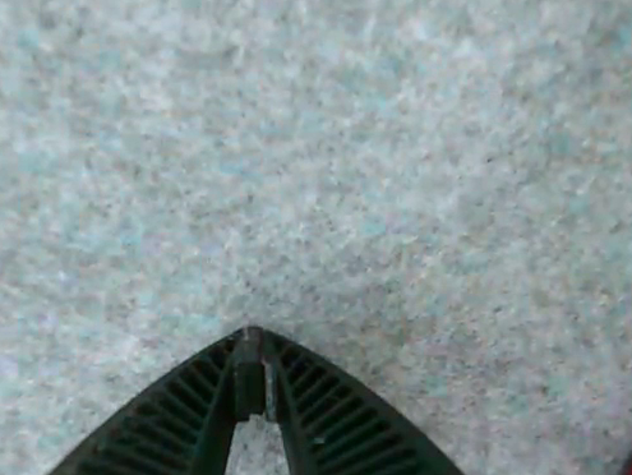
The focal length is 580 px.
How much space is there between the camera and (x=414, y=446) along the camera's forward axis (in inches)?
3.47

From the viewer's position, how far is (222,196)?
11.2cm

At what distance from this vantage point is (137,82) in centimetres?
10.6

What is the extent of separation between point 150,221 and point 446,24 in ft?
0.219

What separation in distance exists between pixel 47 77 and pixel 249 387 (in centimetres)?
6.8

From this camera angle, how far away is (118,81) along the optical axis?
0.106 metres

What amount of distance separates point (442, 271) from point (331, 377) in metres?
0.033

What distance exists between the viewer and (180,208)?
0.111 meters

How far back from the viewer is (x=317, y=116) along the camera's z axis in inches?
4.34

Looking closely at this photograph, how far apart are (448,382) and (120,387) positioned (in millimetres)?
70

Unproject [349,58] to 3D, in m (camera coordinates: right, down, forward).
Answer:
(0.006, -0.033, 0.109)

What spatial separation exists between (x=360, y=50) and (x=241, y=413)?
0.072 m

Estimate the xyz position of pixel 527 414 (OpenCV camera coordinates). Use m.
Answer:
(0.047, 0.039, 0.128)

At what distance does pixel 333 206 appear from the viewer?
0.375 ft

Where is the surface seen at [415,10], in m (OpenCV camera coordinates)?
(0.018, -0.041, 0.108)

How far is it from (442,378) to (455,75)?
0.204 ft

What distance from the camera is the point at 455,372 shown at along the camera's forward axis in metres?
0.124

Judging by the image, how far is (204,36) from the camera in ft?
0.346
